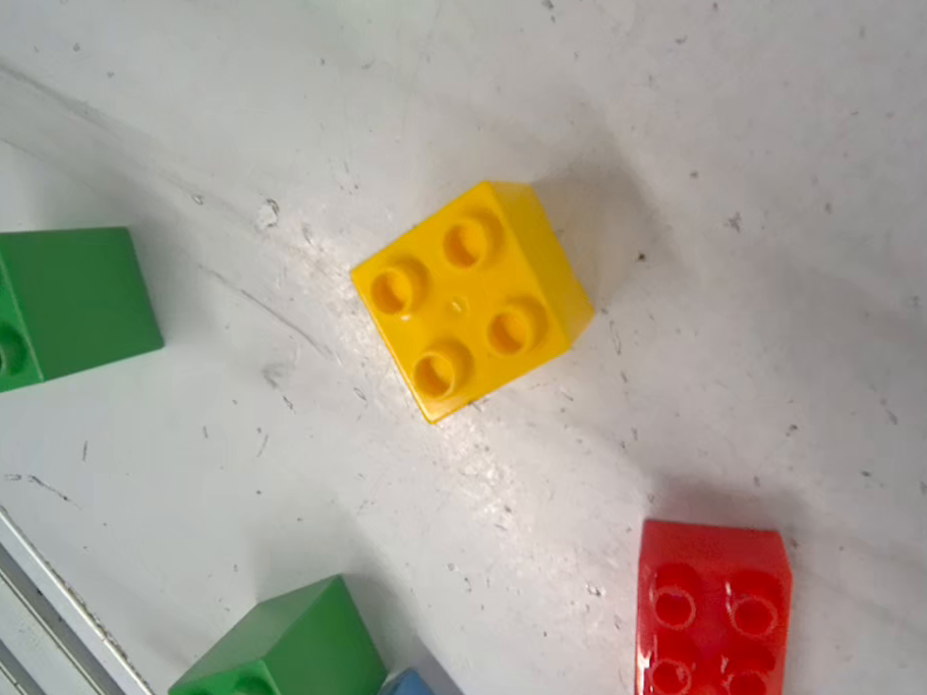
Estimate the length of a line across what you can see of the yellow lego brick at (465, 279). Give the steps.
Physical span ≈ 3.0 cm
Endpoints: (432, 216), (517, 376)
Span in pixels = √((517 − 432)² + (376 − 216)²) = 181 px
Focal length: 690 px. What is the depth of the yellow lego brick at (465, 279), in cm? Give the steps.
Depth = focal length × physical span / span in pixels = 690 × 3.0 / 181 = 11.4 cm
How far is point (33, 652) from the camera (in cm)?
23.1
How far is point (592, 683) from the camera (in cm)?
18.0
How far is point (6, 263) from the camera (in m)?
0.148
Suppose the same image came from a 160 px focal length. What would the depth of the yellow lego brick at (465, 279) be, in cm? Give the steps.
Depth = focal length × physical span / span in pixels = 160 × 3.0 / 181 = 2.7 cm
